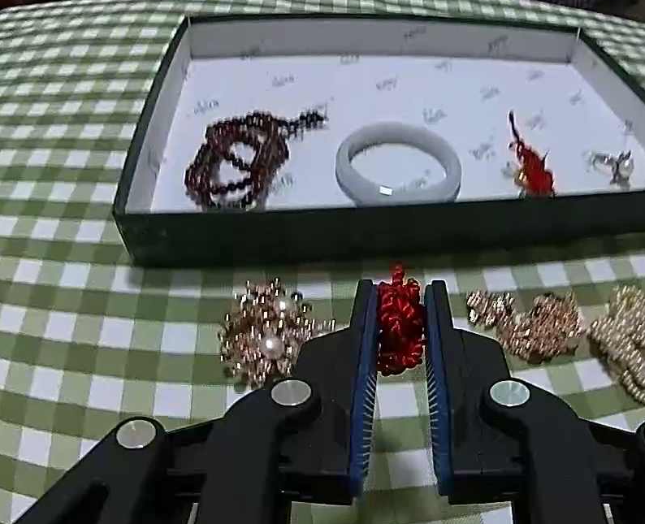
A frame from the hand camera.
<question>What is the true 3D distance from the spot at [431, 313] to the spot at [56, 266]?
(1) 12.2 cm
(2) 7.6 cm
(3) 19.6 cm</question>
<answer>(3) 19.6 cm</answer>
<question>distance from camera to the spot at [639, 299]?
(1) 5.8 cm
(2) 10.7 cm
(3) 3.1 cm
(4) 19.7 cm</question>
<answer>(4) 19.7 cm</answer>
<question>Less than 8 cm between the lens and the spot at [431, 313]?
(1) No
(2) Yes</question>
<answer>(1) No</answer>
